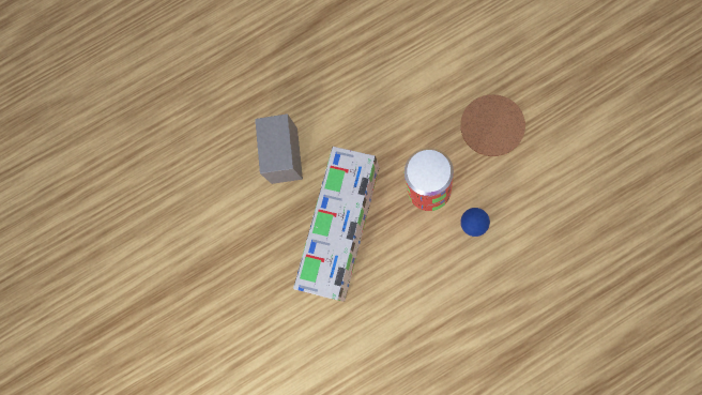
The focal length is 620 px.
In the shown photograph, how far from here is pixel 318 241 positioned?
87.2 centimetres

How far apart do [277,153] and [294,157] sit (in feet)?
0.096

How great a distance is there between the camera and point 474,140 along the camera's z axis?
93.8cm

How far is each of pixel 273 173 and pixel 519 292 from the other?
399mm

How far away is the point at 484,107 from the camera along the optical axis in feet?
3.106

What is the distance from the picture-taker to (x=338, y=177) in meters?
0.887

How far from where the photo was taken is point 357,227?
87.9 centimetres

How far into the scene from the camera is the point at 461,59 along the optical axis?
3.187 ft

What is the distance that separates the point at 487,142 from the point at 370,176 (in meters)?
0.194

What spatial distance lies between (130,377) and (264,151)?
0.389 meters

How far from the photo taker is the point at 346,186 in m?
0.883

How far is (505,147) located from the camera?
0.930 metres

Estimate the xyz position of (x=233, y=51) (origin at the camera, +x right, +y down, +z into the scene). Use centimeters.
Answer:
(-19.2, -23.9, 102.5)

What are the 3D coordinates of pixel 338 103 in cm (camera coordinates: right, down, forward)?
(-1.9, -15.0, 98.3)

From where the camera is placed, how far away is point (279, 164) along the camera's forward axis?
90.3 cm

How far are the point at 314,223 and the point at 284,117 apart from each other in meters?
0.166

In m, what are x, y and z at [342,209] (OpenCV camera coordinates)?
(-0.011, 0.016, 0.877)

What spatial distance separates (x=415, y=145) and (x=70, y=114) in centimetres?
56.8
